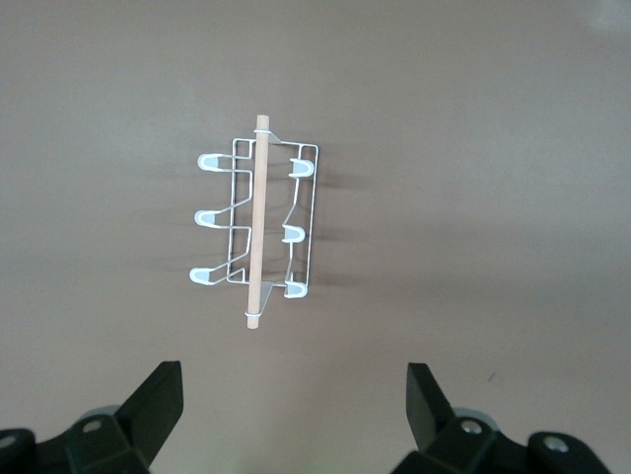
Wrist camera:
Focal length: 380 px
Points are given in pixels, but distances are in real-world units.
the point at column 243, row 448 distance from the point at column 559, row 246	0.65 metres
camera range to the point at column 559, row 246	0.63 metres
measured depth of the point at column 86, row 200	0.61 metres
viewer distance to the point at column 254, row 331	0.65 metres
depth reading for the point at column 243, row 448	0.68 metres
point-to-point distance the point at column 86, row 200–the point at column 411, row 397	0.63 metres
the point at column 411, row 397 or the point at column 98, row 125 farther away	the point at column 98, row 125
